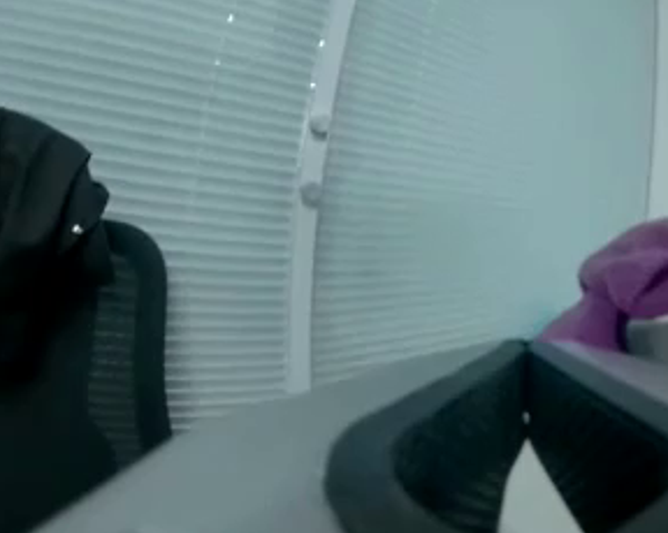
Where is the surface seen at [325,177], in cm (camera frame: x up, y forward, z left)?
(14.8, 61.3, 1.9)

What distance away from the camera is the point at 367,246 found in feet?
2.165

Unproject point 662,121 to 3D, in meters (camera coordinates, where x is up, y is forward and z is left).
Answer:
(0.464, 0.760, -1.087)

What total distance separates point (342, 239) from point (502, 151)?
15.39 inches

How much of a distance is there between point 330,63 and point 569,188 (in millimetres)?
660

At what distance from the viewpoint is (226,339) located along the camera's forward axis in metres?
0.640

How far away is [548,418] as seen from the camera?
0.094 meters

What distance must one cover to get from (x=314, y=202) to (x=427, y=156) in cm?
23.2

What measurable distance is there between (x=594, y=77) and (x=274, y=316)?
3.224ft

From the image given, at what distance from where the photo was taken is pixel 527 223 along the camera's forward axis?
0.731m

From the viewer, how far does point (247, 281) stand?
625 millimetres

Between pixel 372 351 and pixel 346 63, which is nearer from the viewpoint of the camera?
pixel 346 63

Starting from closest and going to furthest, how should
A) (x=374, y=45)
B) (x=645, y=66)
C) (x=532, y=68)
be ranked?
(x=374, y=45), (x=532, y=68), (x=645, y=66)

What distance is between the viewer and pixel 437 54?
1.930 ft

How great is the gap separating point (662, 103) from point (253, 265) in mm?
1333

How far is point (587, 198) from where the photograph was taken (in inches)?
30.20

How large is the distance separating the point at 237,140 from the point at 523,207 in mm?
602

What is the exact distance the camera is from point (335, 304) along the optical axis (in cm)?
67.0

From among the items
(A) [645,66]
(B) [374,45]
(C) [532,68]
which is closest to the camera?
(B) [374,45]

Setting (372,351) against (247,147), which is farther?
(372,351)

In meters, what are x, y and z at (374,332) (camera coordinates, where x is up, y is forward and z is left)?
(-0.126, 0.701, -0.072)

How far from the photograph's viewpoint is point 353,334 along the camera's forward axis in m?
0.692

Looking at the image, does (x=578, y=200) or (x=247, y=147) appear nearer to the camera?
(x=247, y=147)
